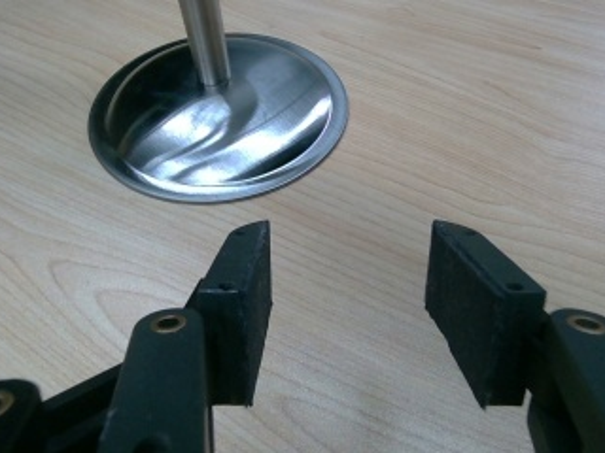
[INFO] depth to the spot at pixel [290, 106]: 23.4 cm
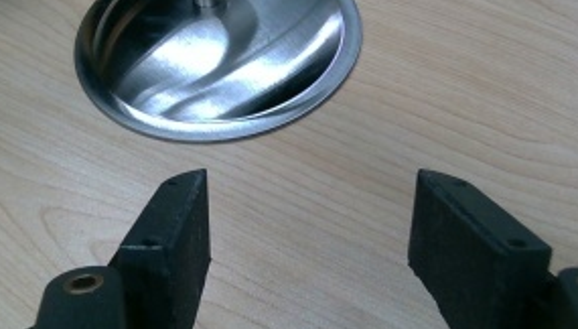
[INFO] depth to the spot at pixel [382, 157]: 18.7 cm
